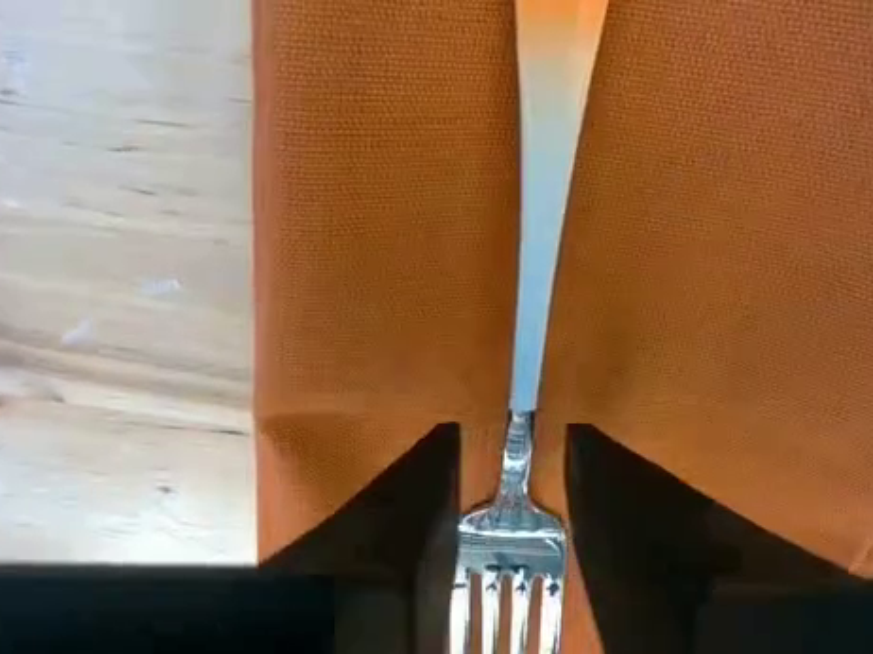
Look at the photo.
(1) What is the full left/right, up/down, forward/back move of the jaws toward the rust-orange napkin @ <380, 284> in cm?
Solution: 2 centimetres to the left / 3 centimetres up / 0 centimetres back
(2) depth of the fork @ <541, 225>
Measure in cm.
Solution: Approx. 9 centimetres
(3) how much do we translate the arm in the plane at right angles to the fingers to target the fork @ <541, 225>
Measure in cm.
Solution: 0 centimetres to the right / 4 centimetres up
